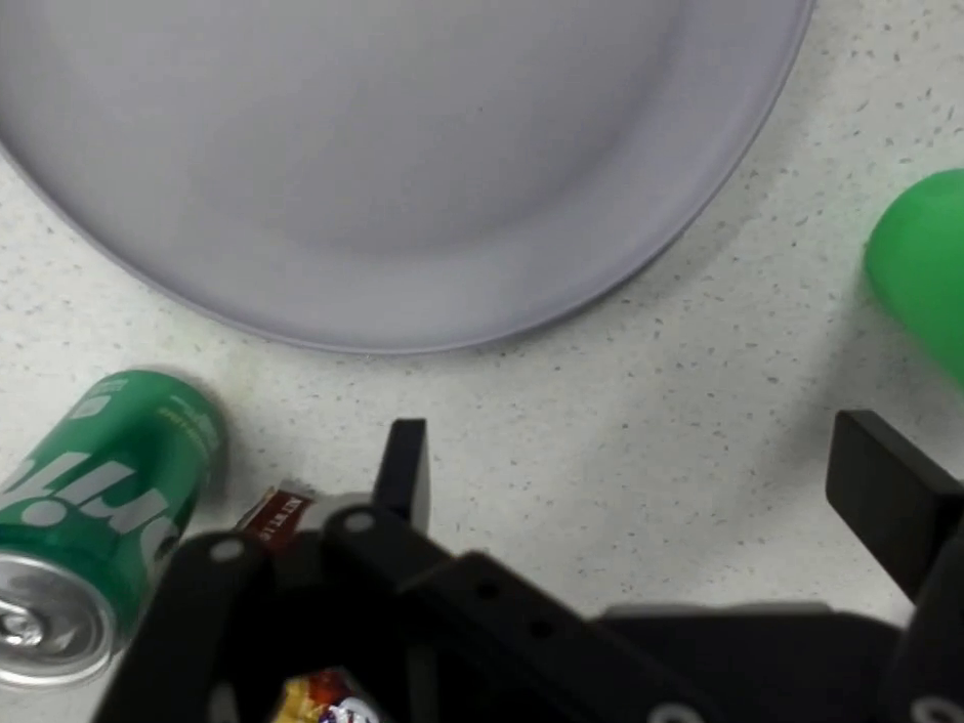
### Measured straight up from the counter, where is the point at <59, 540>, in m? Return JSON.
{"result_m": 0.098}

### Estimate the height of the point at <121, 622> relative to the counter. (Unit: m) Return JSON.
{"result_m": 0.102}

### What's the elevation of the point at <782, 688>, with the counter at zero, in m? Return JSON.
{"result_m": 0.207}

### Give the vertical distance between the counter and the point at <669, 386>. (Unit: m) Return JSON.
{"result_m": 0.000}

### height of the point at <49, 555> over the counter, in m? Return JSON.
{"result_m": 0.102}

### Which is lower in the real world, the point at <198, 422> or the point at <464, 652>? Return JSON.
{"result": "point at <198, 422>"}

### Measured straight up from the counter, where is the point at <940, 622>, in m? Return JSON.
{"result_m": 0.205}

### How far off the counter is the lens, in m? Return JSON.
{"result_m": 0.261}

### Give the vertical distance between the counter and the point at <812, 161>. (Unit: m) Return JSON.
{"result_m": 0.000}

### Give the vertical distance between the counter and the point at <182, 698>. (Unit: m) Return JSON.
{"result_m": 0.206}

